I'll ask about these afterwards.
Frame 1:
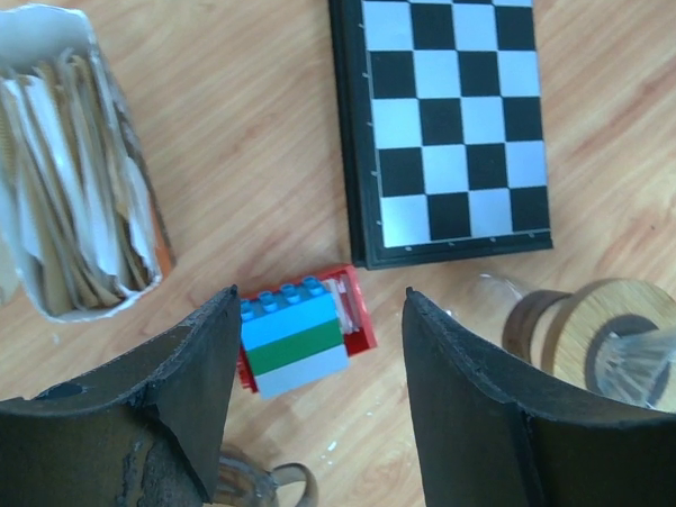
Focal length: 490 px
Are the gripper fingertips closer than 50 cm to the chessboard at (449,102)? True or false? True
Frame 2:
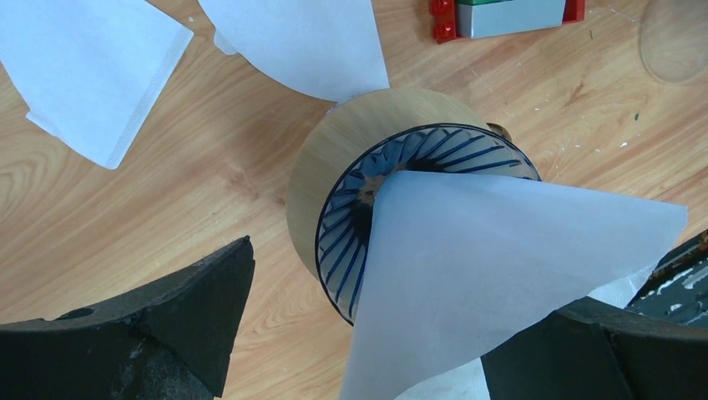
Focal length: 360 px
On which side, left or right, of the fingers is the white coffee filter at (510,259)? Right
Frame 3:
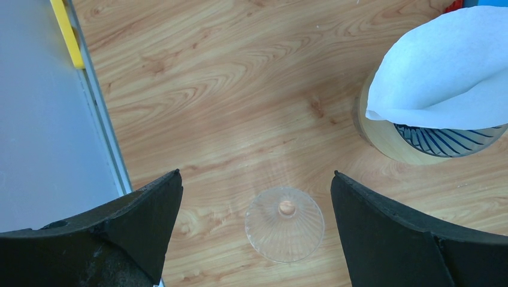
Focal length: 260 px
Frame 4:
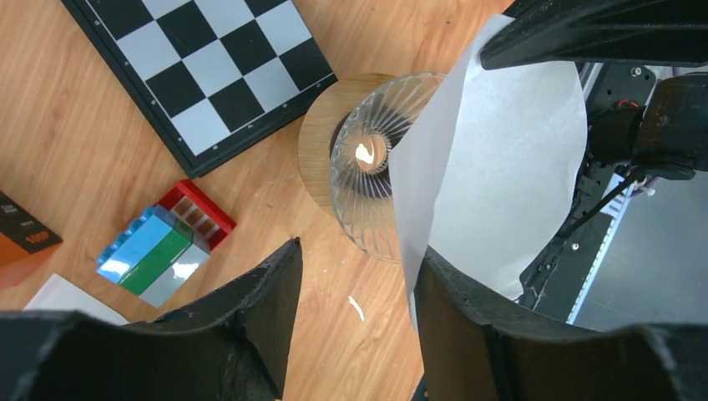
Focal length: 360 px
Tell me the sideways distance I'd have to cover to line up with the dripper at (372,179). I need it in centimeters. 0.8 cm to the right
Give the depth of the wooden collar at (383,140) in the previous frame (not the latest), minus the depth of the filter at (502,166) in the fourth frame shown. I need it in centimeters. 10.6 cm
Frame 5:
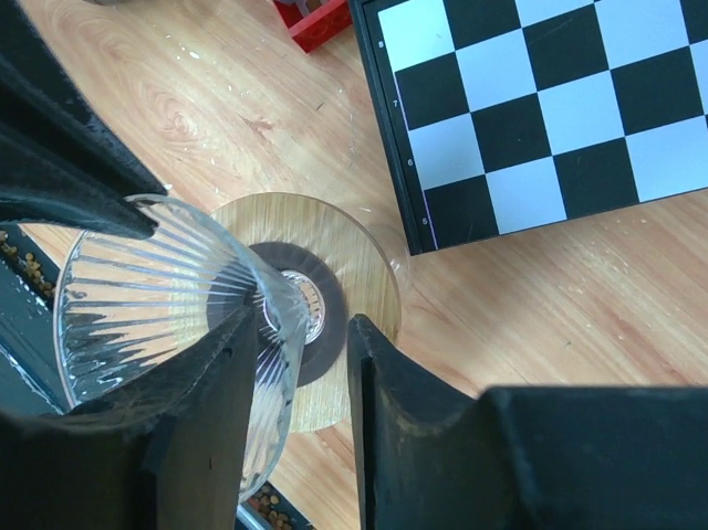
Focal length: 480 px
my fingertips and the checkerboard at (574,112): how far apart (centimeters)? Approximately 20.1 cm
